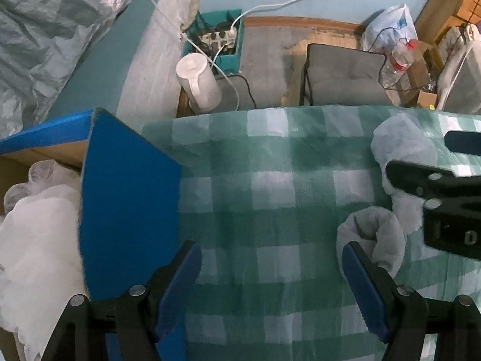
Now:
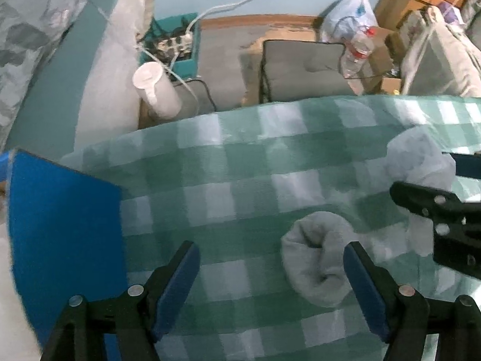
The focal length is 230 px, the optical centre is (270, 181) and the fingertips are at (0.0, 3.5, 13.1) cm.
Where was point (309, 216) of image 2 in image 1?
[364, 210]
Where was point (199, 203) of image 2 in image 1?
[261, 188]
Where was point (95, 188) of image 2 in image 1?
[161, 162]
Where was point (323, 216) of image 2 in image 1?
[377, 211]
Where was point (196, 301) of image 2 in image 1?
[248, 282]
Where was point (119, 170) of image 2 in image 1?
[182, 149]
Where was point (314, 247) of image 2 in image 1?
[366, 238]
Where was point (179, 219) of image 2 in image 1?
[240, 201]
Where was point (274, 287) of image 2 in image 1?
[323, 273]
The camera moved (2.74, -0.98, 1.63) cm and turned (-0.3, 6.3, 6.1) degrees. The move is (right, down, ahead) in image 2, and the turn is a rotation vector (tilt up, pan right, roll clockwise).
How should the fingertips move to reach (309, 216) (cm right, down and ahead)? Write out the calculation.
Match in image 1: (364, 210)
Lens distortion: too large to triangulate
Depth by eye ≈ 15.7 cm
Right of the camera = (x - centre x) · depth / focal length = (309 - 270) · 15.7 / 230 = 2.7 cm
Down from the camera = (y - centre y) · depth / focal length = (216 - 181) · 15.7 / 230 = 2.4 cm
Offset = (right, down, depth) - fingertips = (2.7, 2.4, 15.7) - (0.0, 3.5, 13.1) = (2.7, -1.1, 2.6) cm
If I closed now, would that point be between the fingertips? no
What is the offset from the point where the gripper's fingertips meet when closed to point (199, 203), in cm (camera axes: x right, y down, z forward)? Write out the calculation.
Match in image 1: (261, 188)
Lens distortion: too large to triangulate
Depth by eye ≈ 16.6 cm
Right of the camera ≈ -5.3 cm
Down from the camera ≈ 1.6 cm
Offset = (right, down, depth) - fingertips = (-5.3, 1.6, 16.6) - (0.0, 3.5, 13.1) = (-5.3, -1.9, 3.5) cm
If I closed now, would that point be between the fingertips? no
